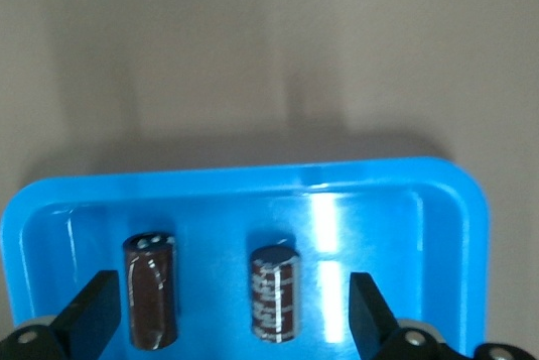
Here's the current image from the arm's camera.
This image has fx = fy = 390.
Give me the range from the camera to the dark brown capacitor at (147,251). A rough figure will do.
22 cm
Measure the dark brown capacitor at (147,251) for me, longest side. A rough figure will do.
7 cm
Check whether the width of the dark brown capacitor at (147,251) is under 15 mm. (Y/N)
N
